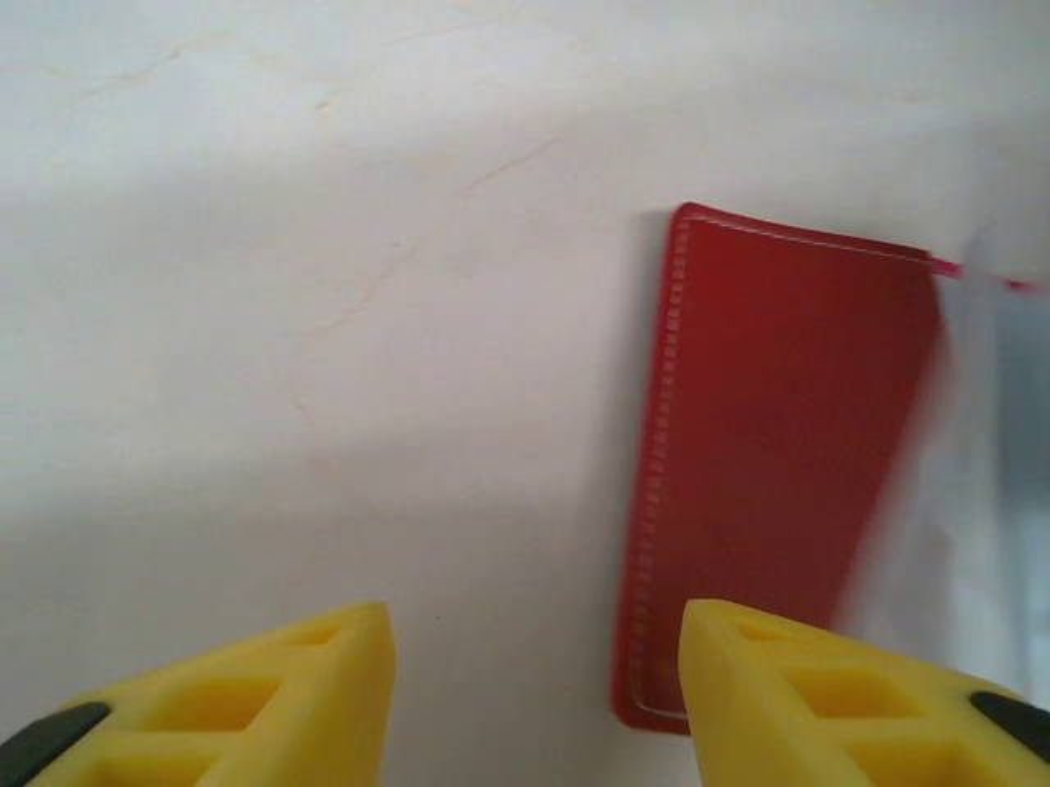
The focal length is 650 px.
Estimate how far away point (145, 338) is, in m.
0.14
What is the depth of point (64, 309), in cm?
14.5
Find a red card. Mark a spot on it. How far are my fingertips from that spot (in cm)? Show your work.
Where the fingertips would meet: at (536, 632), depth ≈ 9.4 cm
Red card: at (793, 348), depth ≈ 14.1 cm
Ahead = object depth − fingertip depth = 14.1 − 9.4 = 4.7 cm
Right of the fingertips ≈ 5.7 cm
Down from the fingertips ≈ -4.5 cm
Total distance = √(ahead² + right² + down²) = √(4.7² + 5.7² + (-4.5)²) = 8.7 cm
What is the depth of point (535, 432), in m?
0.14
